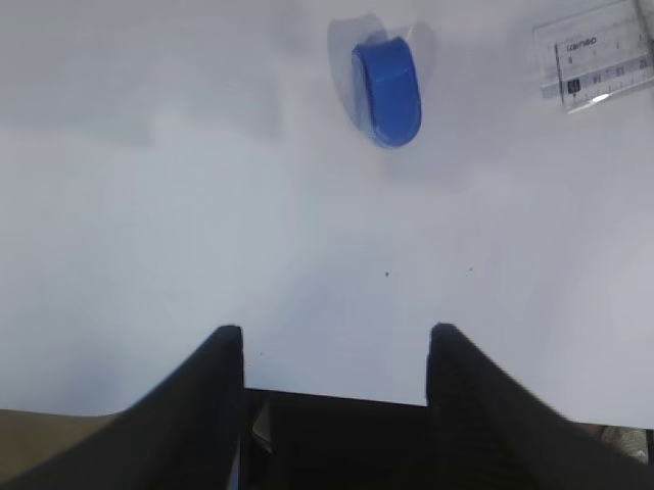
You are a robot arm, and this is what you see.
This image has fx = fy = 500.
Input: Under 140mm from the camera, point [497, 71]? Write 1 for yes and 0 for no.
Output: 0
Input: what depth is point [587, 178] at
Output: 232mm
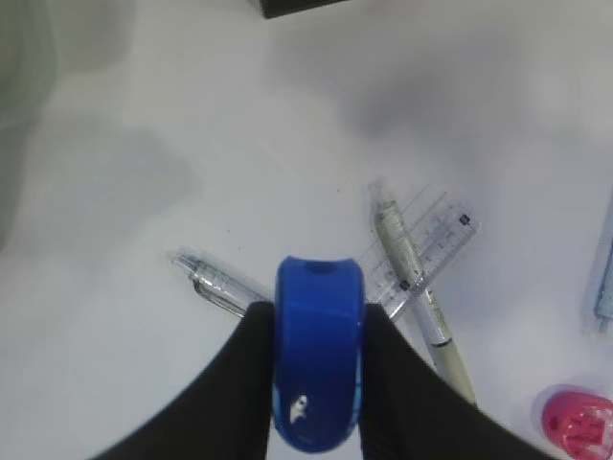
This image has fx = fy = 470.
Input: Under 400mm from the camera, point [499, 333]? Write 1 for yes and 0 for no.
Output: 1
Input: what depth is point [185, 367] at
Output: 253mm
